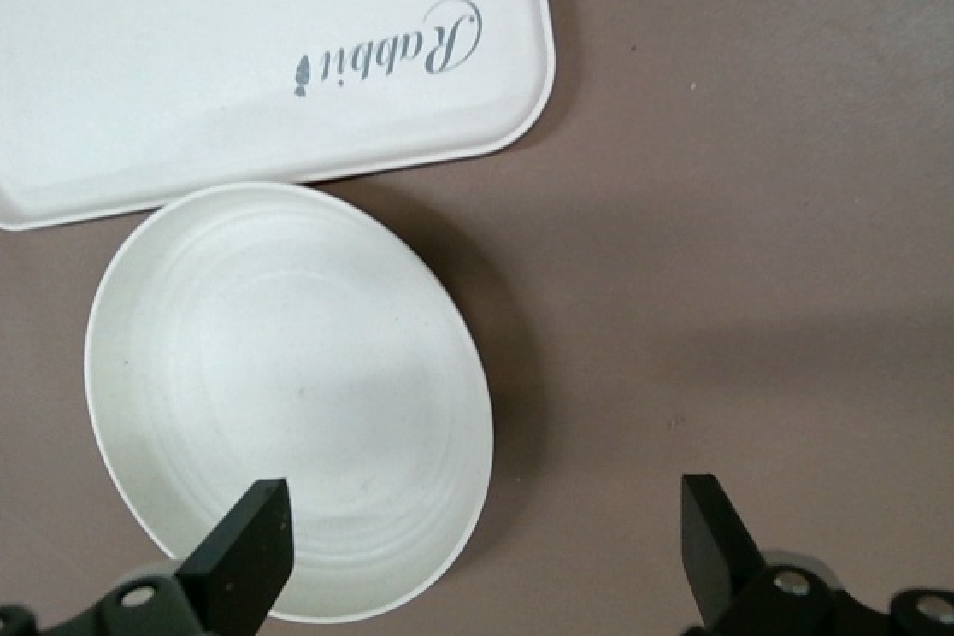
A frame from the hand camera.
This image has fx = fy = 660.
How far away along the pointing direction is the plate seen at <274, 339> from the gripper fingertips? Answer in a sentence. Projected onto the approach axis, the distance from the fingertips to the plate seen at <274, 339> comes to 5.6 in.
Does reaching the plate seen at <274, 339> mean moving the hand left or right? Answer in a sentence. From the hand's current position, the plate seen at <274, 339> is to the left.
